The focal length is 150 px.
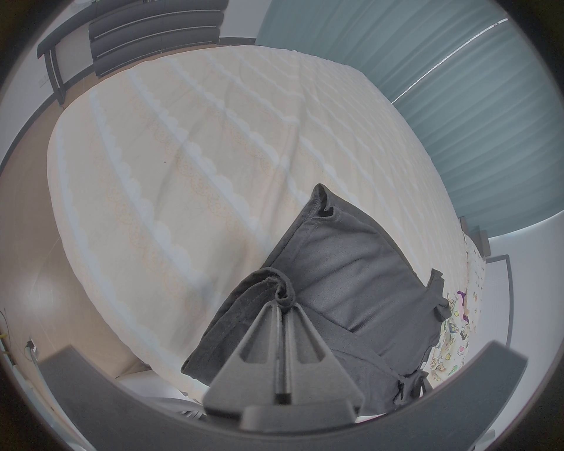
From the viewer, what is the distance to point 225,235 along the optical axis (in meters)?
0.141

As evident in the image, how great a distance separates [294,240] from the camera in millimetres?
163

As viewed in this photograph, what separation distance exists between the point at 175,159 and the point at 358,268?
0.256m

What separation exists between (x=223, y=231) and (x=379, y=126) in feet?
1.797

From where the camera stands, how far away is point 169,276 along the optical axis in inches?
4.39

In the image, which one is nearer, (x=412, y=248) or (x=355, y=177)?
(x=355, y=177)

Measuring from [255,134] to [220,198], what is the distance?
107mm

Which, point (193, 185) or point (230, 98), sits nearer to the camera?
point (193, 185)

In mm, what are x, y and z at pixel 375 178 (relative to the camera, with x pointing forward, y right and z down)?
(269, 188, -94)

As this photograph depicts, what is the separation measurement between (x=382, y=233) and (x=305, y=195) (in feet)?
0.470

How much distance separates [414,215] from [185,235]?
0.482 metres

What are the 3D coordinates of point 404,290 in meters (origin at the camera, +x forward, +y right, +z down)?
(0.219, 0.226, 0.119)

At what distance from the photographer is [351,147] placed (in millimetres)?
264

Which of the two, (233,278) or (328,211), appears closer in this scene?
(233,278)

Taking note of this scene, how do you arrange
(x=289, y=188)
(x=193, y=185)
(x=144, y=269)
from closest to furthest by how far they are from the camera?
(x=144, y=269), (x=193, y=185), (x=289, y=188)

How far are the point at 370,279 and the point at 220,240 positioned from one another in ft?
0.655

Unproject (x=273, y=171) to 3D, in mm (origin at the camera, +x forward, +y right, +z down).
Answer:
(180, -10, -67)

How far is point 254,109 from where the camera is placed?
200 millimetres

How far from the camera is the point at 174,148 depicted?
138 mm

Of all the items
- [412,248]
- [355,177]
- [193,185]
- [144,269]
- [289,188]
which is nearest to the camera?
[144,269]

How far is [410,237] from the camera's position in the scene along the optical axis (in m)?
0.283

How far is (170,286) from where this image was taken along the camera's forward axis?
110 millimetres

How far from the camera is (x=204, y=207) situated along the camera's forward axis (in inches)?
5.47
